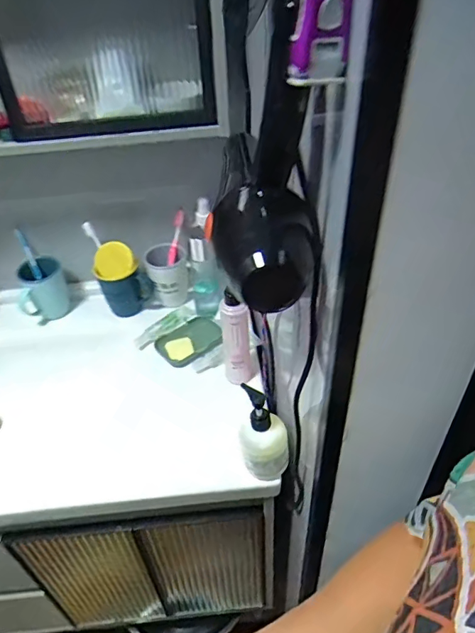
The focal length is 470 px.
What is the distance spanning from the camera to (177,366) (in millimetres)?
865

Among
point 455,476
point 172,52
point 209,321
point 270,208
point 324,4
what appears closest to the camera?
point 324,4

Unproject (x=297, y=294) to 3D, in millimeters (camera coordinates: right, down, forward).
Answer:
(45, -17, 364)

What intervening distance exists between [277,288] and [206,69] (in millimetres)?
489

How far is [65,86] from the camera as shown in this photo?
70.0 centimetres

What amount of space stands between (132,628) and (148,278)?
771 mm

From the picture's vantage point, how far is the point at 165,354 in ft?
2.88

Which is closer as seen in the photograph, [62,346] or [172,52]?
[172,52]

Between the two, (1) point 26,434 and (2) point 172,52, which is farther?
(1) point 26,434

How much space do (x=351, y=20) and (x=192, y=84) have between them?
1.603ft

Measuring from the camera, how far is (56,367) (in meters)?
1.00

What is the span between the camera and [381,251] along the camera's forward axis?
448 mm

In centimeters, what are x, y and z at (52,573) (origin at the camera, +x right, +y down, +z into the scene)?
(-34.0, 47.1, 84.4)

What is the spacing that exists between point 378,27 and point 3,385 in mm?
946

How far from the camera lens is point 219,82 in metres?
0.71

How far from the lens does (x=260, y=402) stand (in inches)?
23.43

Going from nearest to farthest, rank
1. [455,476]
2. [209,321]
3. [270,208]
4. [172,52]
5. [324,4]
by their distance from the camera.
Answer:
1. [324,4]
2. [455,476]
3. [270,208]
4. [172,52]
5. [209,321]

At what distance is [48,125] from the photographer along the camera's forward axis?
719mm

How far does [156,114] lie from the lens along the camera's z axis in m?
0.72

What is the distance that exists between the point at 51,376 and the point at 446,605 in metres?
0.90

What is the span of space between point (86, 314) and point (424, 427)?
2.262ft

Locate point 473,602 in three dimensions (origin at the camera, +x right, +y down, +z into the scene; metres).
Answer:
(0.116, 0.141, 0.234)

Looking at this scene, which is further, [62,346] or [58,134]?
[62,346]
